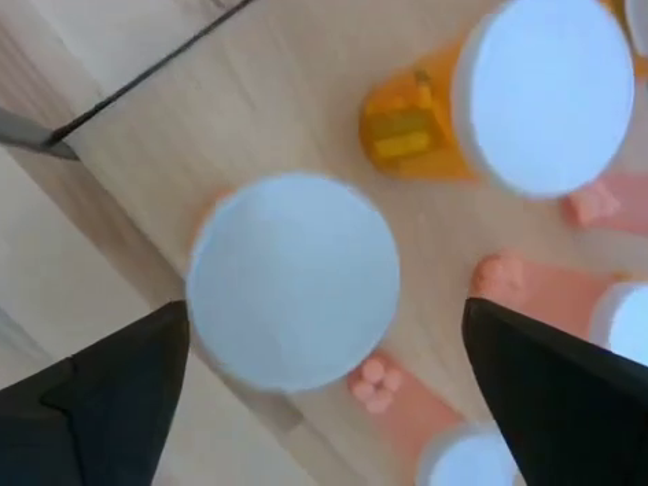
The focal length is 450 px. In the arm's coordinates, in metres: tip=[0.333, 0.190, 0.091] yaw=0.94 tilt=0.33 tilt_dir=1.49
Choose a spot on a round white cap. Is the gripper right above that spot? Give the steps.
Round white cap: pixel (636, 327)
Going straight down, the gripper lands at: (326, 320)
Gap right in the picture: about 0.084 m
Gap up in the picture: about -0.004 m
Picture right, in the arm's axes = (cos(yaw), sin(yaw)) = (cos(0.94), sin(0.94)) = (0.590, 0.808)
Picture up, in the arm's axes = (-sin(yaw), cos(yaw)) = (-0.808, 0.590)
Move = gap right * picture right + gap up * picture up = 0.084 * (0.590, 0.808) + (-0.004) * (-0.808, 0.590) = (0.053, 0.066) m
Goal = tip + move = (0.333, 0.190) + (0.053, 0.066) = (0.386, 0.256) m
Distance to move = sqrt(0.053^2 + 0.066^2) = 0.085 m
Lined up (within 0.02 m)? 0.085 >= 0.02, so no
